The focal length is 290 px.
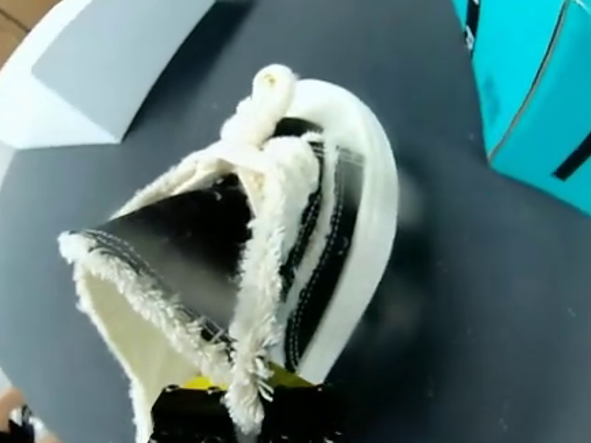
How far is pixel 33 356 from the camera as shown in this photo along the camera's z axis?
0.681 feet

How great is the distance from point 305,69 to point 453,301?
22.9 cm

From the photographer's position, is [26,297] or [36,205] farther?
[36,205]

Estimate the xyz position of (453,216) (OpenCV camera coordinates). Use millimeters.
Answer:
(108, -6, 177)

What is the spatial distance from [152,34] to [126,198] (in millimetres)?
214

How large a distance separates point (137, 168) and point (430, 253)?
263 mm

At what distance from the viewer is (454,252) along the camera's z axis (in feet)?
0.555

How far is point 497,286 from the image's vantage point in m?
0.155

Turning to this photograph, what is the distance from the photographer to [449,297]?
0.161 m

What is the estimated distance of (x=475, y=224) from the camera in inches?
6.77

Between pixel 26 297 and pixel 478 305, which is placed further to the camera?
pixel 26 297

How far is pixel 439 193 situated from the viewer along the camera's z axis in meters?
0.185

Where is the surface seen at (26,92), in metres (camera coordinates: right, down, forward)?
(-0.256, -0.145, 0.174)

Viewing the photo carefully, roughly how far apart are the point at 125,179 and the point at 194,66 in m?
0.156

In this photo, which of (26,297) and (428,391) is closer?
(428,391)

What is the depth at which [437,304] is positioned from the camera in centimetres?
16.1

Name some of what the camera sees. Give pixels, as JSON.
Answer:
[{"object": "cream shoe", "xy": [279, 233]}]

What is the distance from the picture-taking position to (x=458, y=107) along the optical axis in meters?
0.205
